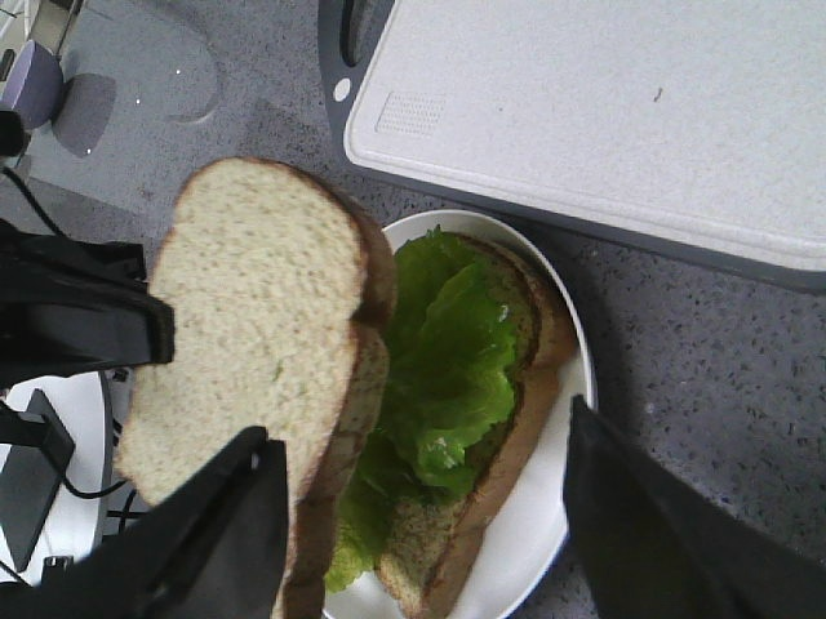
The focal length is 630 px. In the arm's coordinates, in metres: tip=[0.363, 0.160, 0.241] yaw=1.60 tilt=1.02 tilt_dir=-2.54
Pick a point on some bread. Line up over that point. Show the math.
Bread: pixel (274, 271)
Going straight down, the gripper lands at: (694, 518)
Offset right in the image ≈ -0.072 m
Offset up in the image ≈ 0.071 m
Image right, in the arm's axes = (cos(yaw), sin(yaw)) = (cos(1.60), sin(1.60)) = (-0.029, 1.000)
Image up, in the arm's axes = (-sin(yaw), cos(yaw)) = (-1.000, -0.029)
Move = offset right × image right + offset up × image up = -0.072 × (-0.029, 1.000) + 0.071 × (-1.000, -0.029) = (-0.069, -0.074) m
New position = tip + move = (0.363, 0.160) + (-0.069, -0.074) = (0.294, 0.086) m
Distance to move = √((-0.069)² + (-0.074)²) = 0.101 m
Lined up before moving (within 0.02 m)? 0.101 ≥ 0.02, so no
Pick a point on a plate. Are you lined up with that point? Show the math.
Plate: pixel (525, 535)
Going straight down, the gripper lands at: (694, 518)
Offset right in the image ≈ -0.059 m
Offset up in the image ≈ -0.001 m
Image right, in the arm's axes = (cos(yaw), sin(yaw)) = (cos(1.60), sin(1.60)) = (-0.029, 1.000)
Image up, in the arm's axes = (-sin(yaw), cos(yaw)) = (-1.000, -0.029)
Move = offset right × image right + offset up × image up = -0.059 × (-0.029, 1.000) + (-0.001) × (-1.000, -0.029) = (0.003, -0.059) m
New position = tip + move = (0.363, 0.160) + (0.003, -0.059) = (0.366, 0.101) m
Distance to move = √(0.003² + (-0.059)²) = 0.059 m
Lined up (within 0.02 m)? 0.059 ≥ 0.02, so no
